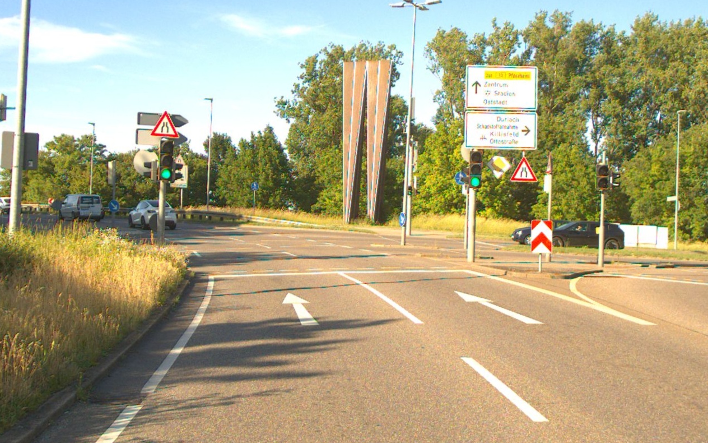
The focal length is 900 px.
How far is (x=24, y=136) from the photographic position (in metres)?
15.0

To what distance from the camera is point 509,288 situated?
1858 centimetres

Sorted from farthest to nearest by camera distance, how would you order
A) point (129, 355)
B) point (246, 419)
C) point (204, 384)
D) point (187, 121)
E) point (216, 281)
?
1. point (187, 121)
2. point (216, 281)
3. point (129, 355)
4. point (204, 384)
5. point (246, 419)

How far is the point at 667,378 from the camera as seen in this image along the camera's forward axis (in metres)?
8.91

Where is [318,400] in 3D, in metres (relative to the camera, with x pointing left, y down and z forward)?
(0.30, 1.43, 7.62)

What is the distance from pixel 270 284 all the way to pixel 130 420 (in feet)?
41.6

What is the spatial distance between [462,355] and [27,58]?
926 centimetres

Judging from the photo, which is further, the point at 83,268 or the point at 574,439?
the point at 83,268

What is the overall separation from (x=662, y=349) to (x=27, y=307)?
7151 millimetres

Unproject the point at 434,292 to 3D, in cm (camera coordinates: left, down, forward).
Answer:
(-156, 132, 1762)

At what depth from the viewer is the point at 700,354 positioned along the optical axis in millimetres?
10464

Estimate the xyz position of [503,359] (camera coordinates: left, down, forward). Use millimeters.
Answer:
(-1605, 1408, 9757)

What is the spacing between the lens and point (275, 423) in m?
6.71

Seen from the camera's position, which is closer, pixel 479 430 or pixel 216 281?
pixel 479 430

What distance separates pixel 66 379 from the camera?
25.2ft

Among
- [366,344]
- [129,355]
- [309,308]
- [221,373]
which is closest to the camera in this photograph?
[221,373]

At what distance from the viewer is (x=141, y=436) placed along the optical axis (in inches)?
250

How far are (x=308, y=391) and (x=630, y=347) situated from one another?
470cm

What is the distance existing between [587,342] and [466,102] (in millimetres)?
17231

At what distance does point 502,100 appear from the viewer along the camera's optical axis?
28129 mm

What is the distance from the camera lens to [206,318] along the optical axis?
13514 mm

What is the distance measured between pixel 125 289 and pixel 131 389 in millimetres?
4586

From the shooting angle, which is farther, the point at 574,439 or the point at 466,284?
the point at 466,284
